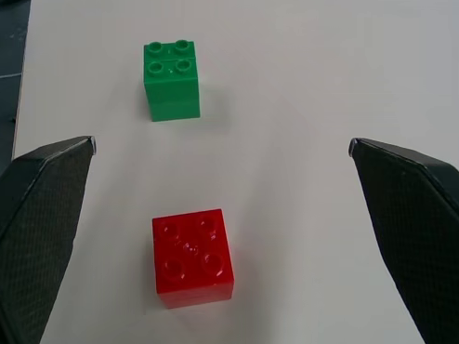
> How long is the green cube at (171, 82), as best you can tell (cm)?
4.5
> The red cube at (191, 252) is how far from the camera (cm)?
14.2
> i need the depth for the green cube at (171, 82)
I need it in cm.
19.7
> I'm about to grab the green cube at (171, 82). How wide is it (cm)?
2.8
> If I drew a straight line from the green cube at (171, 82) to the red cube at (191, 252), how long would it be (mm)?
91
